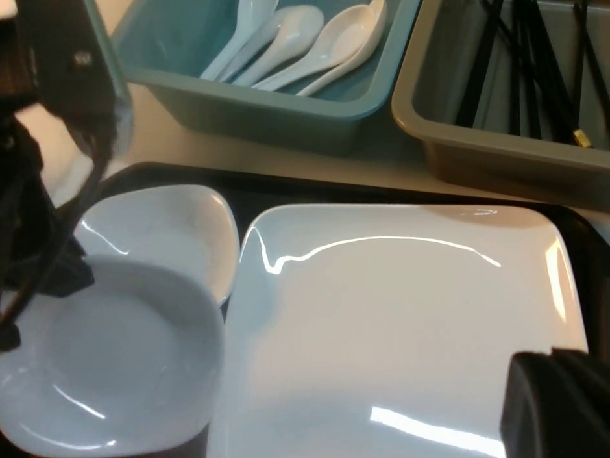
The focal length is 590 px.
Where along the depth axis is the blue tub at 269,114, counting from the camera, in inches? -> about 18.0 in
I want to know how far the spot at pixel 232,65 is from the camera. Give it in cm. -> about 56.3 cm
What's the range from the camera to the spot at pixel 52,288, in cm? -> about 31.0 cm
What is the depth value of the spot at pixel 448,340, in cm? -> about 39.7 cm
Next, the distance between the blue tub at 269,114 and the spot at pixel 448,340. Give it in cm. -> about 21.5 cm
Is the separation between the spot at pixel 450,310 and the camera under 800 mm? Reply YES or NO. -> YES
